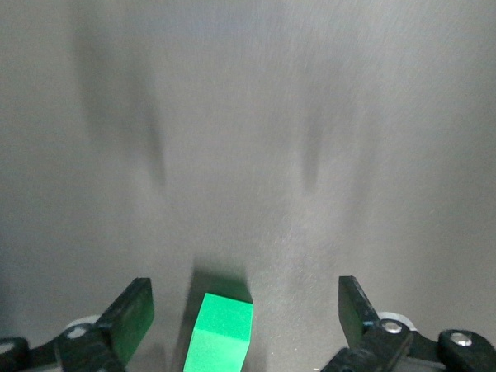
### How much lateral travel brings the tool tip in line with the green cube, in cm? No need to be exact. Reply in plain English.
Roughly 2 centimeters to the left.

### How far above or below the gripper's pointing line is the green cube in the wrist camera image, in cm? No need to be exact. Reply in plain English.
Roughly 3 centimeters down.

### How far in front of the end effector tip, along its axis, is the green cube, in cm? No need to be exact. Reply in plain English.
2 centimeters in the pointing direction.

